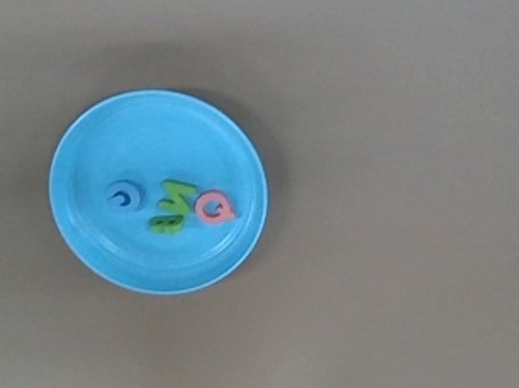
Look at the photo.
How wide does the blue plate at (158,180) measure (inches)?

7.8

